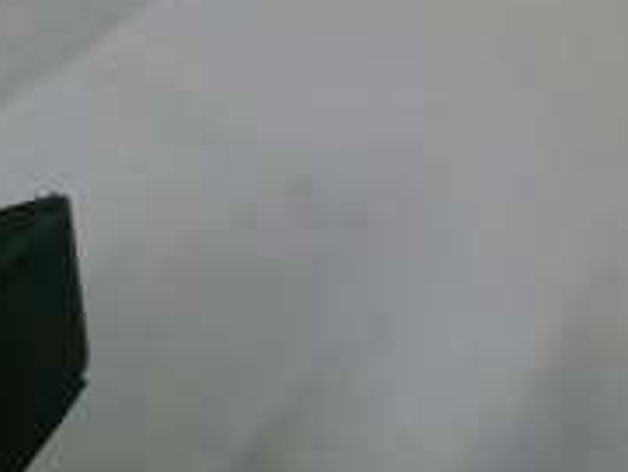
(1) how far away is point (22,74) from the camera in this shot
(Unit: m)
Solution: The camera is 0.178 metres from point (22,74).
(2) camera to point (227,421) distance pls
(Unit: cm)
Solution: 13.3 centimetres, roughly.
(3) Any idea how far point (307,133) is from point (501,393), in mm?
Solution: approx 72 millimetres
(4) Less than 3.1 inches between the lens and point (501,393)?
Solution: No.
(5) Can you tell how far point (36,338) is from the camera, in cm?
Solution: It's about 8.3 centimetres away.
